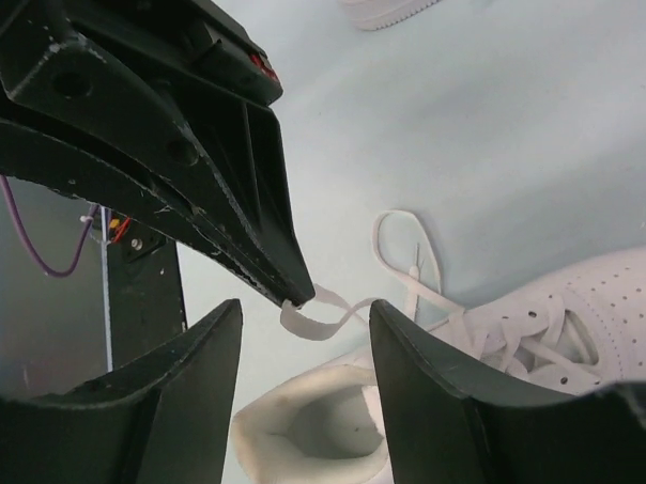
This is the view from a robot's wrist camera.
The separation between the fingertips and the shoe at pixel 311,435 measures 17 cm.
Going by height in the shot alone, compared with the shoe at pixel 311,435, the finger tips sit higher.
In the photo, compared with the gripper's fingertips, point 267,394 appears lower.
